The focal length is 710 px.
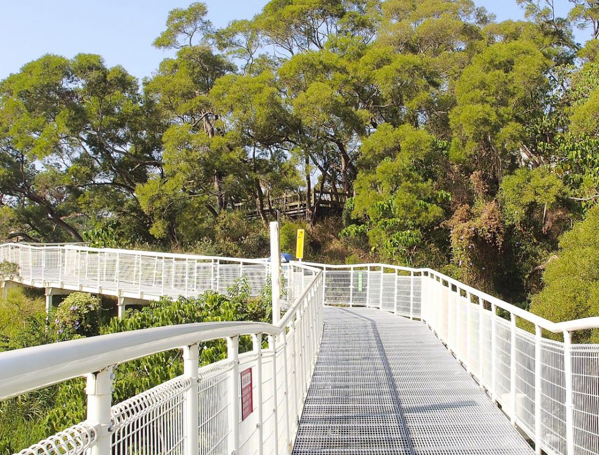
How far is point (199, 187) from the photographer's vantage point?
2792 cm

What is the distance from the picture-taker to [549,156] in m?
25.3

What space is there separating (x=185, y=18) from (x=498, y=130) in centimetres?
1610

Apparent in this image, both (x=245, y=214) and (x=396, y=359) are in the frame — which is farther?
(x=245, y=214)

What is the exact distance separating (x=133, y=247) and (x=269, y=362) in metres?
24.6

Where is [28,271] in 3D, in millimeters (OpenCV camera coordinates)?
(-8975, 1460, 24520)

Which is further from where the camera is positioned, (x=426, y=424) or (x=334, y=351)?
(x=334, y=351)

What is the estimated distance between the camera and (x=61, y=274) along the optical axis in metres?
23.5

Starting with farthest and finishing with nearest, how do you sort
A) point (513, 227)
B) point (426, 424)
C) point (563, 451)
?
point (513, 227) > point (426, 424) > point (563, 451)

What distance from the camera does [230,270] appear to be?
65.4 feet

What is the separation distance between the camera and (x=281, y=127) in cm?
2857

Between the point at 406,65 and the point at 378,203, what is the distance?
6262 millimetres

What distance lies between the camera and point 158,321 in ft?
42.9

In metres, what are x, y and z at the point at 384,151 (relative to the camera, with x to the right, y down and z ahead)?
(3.23, -2.88, 26.76)

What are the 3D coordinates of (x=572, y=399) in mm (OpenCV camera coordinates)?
(1938, 1219, 4954)

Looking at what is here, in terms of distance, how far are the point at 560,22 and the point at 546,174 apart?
589 inches

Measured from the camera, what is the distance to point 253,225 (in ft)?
93.4

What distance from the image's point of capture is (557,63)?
3074 centimetres

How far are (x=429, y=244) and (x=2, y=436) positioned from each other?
17056 millimetres

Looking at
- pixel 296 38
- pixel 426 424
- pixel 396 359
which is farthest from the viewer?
pixel 296 38

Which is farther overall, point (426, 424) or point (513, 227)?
point (513, 227)

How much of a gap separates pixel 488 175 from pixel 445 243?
324cm

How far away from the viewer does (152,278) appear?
21.1m
